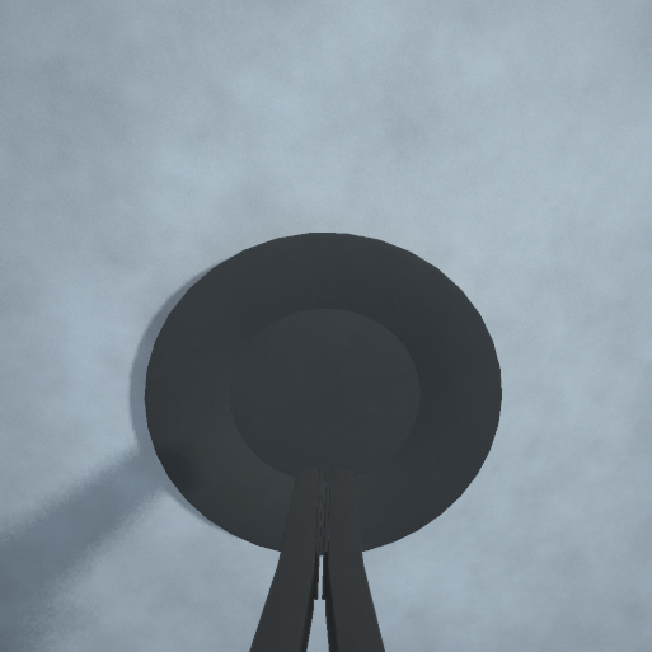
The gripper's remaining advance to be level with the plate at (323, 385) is 82 mm.
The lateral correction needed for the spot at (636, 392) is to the right.
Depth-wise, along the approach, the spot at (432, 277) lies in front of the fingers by 87 mm.
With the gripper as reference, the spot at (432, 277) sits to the right.
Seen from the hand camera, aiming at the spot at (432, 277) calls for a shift up.
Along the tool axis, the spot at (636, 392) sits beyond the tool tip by 91 mm.
